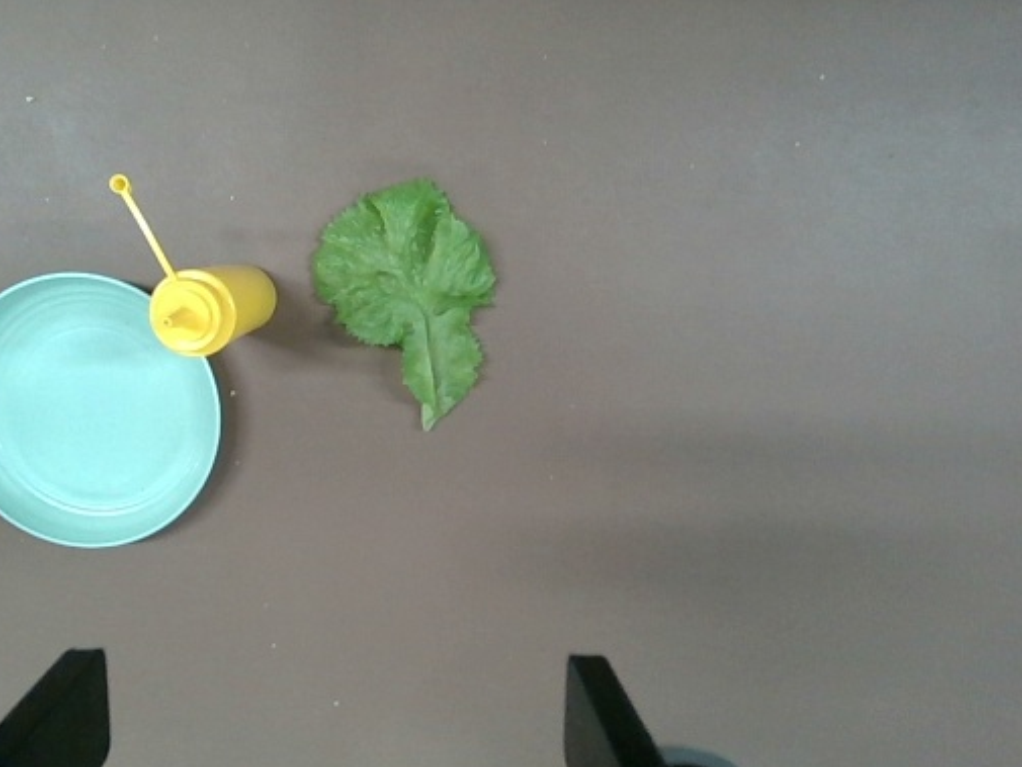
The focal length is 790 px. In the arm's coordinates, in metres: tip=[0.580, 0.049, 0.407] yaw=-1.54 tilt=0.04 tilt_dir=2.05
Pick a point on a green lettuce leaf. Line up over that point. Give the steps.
Green lettuce leaf: at (401, 268)
Going straight down, the gripper lands at: (395, 395)
Error right in the image ≈ 0.007 m
Error up in the image ≈ 0.091 m
Image right, in the arm's axes = (cos(yaw), sin(yaw)) = (cos(-1.54), sin(-1.54)) = (0.031, -1.000)
Image up, in the arm's axes = (-sin(yaw), cos(yaw)) = (1.000, 0.031)
Move = error right × image right + error up × image up = 0.007 × (0.031, -1.000) + 0.091 × (1.000, 0.031) = (0.091, -0.004) m
Target = tip + move = (0.580, 0.049) + (0.091, -0.004) = (0.671, 0.045) m
Length of the move = √(0.091² + (-0.004)²) = 0.091 m
Lined up already (within 0.02 m)? 0.091 ≥ 0.02, so no
